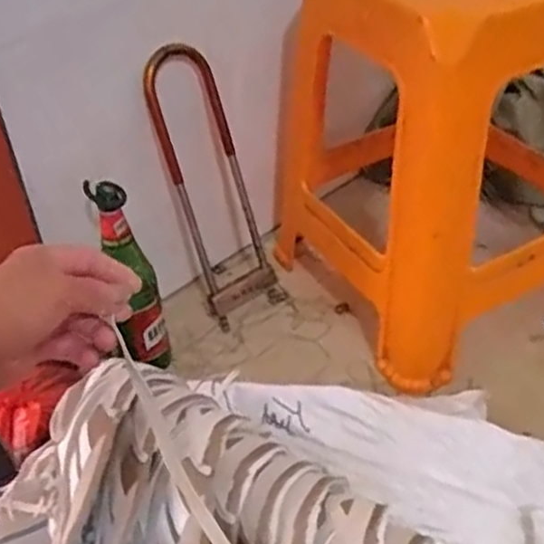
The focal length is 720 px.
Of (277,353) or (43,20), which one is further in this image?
(277,353)

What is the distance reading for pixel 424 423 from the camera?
0.758 metres

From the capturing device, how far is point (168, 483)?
1.909 ft

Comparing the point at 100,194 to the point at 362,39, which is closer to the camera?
the point at 100,194

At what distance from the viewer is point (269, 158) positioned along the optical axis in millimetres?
1303

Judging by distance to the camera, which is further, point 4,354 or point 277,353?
point 277,353

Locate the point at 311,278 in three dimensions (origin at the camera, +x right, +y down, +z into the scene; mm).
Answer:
(61, 10, 1108)

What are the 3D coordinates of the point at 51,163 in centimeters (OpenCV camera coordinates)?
(-29.5, -14.5, 96.5)

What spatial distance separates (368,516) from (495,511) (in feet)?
0.724

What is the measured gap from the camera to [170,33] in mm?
1017

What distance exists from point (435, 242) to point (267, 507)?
40.6cm

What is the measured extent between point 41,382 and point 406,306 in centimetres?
45.0

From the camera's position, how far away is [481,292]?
34.37 inches

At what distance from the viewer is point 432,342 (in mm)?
920

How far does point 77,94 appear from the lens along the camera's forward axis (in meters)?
0.907

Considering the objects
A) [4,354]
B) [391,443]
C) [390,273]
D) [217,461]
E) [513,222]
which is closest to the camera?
[4,354]

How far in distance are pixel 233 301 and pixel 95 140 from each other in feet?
0.970

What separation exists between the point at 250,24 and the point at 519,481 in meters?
0.773

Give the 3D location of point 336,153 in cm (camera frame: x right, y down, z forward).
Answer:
(9.8, -18.0, 109.8)

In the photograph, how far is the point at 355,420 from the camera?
0.755 m

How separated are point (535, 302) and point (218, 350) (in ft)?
1.465

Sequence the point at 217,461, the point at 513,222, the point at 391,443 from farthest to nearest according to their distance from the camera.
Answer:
the point at 513,222, the point at 391,443, the point at 217,461

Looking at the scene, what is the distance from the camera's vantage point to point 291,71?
1.061 meters
